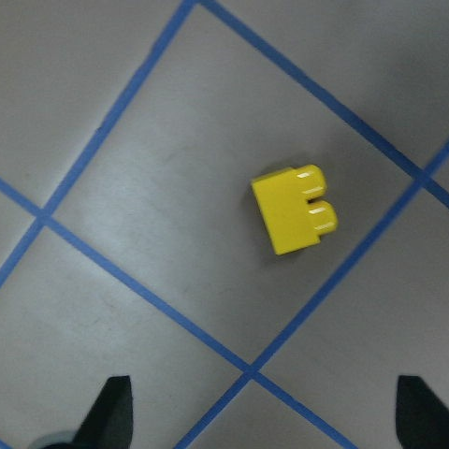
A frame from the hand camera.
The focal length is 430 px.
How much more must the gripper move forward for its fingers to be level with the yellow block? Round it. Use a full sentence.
The along-axis distance from the fingertips to the yellow block works out to 19cm.
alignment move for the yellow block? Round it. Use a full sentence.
Lining up the fingers on the yellow block means moving them 4cm to the right and 4cm up.
